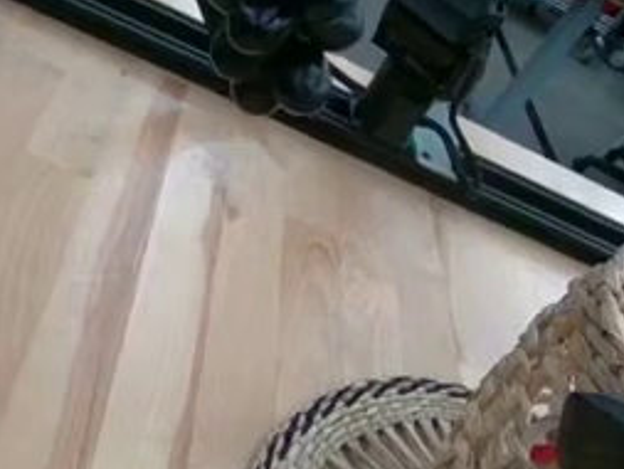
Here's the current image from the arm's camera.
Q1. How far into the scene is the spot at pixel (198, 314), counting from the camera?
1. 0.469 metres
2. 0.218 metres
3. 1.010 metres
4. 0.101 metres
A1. 1

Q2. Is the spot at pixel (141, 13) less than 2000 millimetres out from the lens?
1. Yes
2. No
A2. 1

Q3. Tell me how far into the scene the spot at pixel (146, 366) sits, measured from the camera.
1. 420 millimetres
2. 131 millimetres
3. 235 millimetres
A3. 1

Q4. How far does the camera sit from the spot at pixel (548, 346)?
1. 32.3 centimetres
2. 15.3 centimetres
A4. 1

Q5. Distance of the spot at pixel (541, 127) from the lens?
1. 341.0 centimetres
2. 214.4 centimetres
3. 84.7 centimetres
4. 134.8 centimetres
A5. 1

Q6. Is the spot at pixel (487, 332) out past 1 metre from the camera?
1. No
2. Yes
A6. 1

